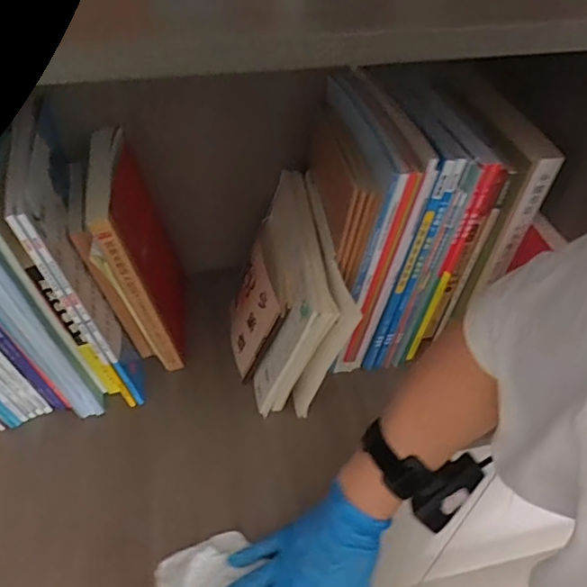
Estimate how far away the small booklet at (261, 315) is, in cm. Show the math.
Edge pixels: (263, 231), (243, 381)
Actual size: about 18.1 cm
Apparent size = sqrt((263 - 243)^2 + (381 - 231)^2) = 151 px
Focal length: about 520 px
Distance = focal length * actual size / apparent size = 520 * 18.1 / 151 = 62.3 cm
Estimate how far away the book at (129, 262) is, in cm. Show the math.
Edge pixels: (89, 147), (183, 365)
Actual size: about 27.6 cm
Apparent size = sqrt((183 - 89)^2 + (365 - 147)^2) = 237 px
Distance = focal length * actual size / apparent size = 520 * 27.6 / 237 = 60.6 cm
